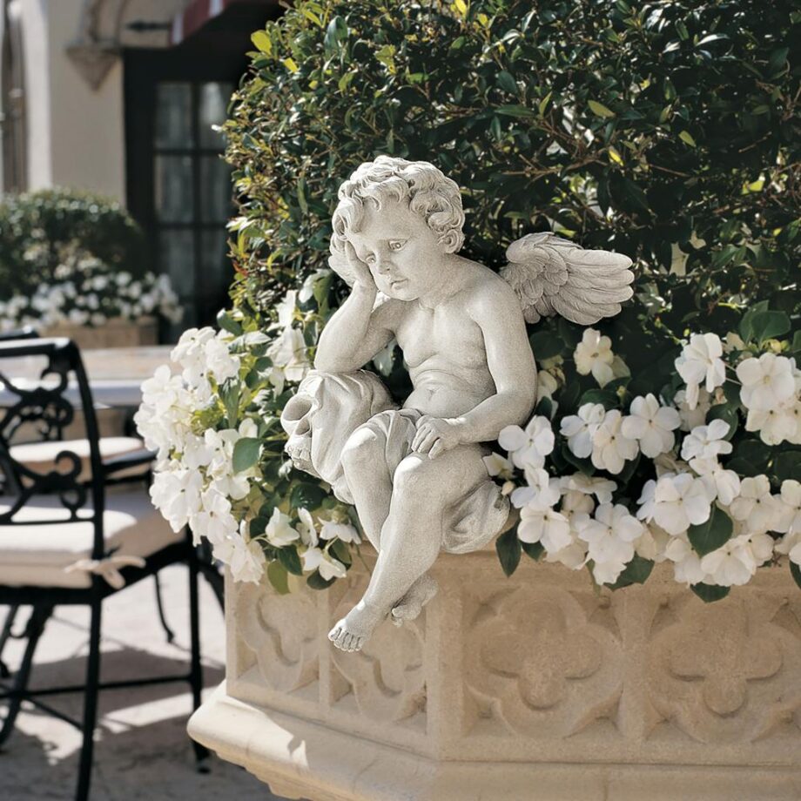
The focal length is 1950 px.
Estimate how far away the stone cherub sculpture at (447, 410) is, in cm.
155.5
